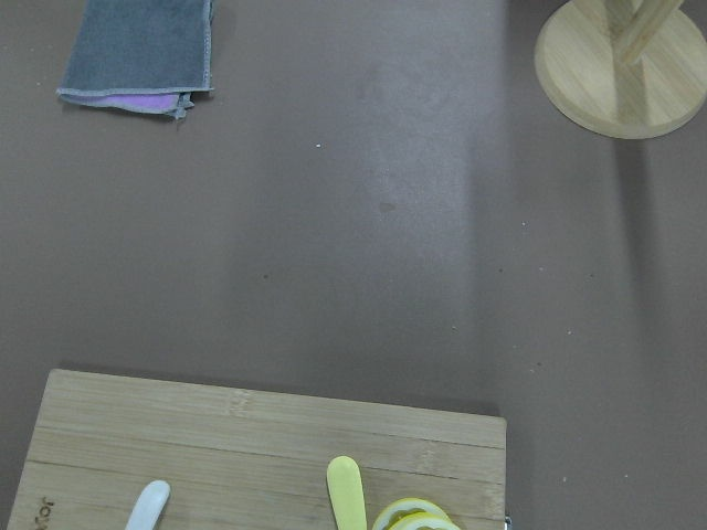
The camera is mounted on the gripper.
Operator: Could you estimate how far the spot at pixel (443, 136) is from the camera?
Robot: ~436 mm.
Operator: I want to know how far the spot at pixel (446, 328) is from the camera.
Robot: ~387 mm.
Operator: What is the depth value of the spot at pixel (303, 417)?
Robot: ~354 mm.
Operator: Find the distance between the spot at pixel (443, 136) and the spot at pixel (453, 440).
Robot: ~245 mm.
